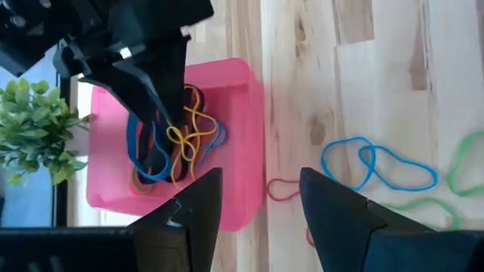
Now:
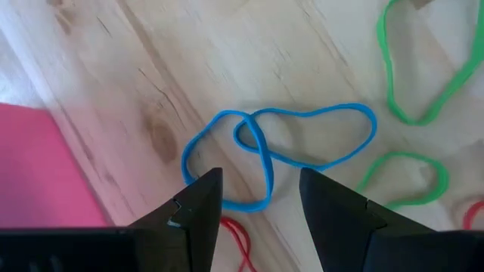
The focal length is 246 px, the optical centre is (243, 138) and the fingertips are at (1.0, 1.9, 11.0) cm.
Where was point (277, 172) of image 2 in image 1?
[370, 179]
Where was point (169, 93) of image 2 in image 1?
[335, 112]
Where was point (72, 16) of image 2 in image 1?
[305, 49]
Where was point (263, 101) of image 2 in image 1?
[382, 141]
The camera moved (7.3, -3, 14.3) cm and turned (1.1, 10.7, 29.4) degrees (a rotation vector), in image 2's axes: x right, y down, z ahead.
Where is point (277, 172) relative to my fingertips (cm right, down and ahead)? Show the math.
Same point in image 1: (370, 179)
Lens distortion: small
With the camera's turn undone = (370, 179) rotated by (-1.1, -10.7, -29.4) degrees = (323, 129)
Shift in x = 323 - 277 = 46 px
Pixels from centre = 323 - 243 = 80 px
Depth = (focal length * move right - pixels from centre * move ahead) / shift = (246 * 7.3 - 80 * 14.3) / 46 = (1795.8 - 1144) / 46 = 651.8 / 46 = 14.2 cm
Right of the camera = (x - centre x) * depth / focal length = (277 - 243) * 14.2 / 246 = 2.0 cm
Down from the camera = (y - centre y) * depth / focal length = (172 - 138) * 14.2 / 246 = 2.0 cm
Offset = (right, down, depth) - fingertips = (2.0, 2.0, 14.2) - (1.0, 1.9, 11.0) = (1.0, 0.1, 3.2) cm
Between the fingers? no
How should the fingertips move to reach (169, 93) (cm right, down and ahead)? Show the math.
Same point in image 1: (335, 112)
Lens distortion: small
With the camera's turn undone = (335, 112) rotated by (-1.1, -10.7, -29.4) degrees = (265, 89)
Shift in x = 265 - 169 = 96 px
Pixels from centre = 265 - 243 = 22 px
Depth = (focal length * move right - pixels from centre * move ahead) / shift = (246 * 7.3 - 22 * 14.3) / 96 = (1795.8 - 314.6) / 96 = 1481.2 / 96 = 15.4 cm
Right of the camera = (x - centre x) * depth / focal length = (169 - 243) * 15.4 / 246 = -4.6 cm
Down from the camera = (y - centre y) * depth / focal length = (93 - 138) * 15.4 / 246 = -2.8 cm
Offset = (right, down, depth) - fingertips = (-4.6, -2.8, 15.4) - (1.0, 1.9, 11.0) = (-5.6, -4.7, 4.4) cm
Between the fingers? no
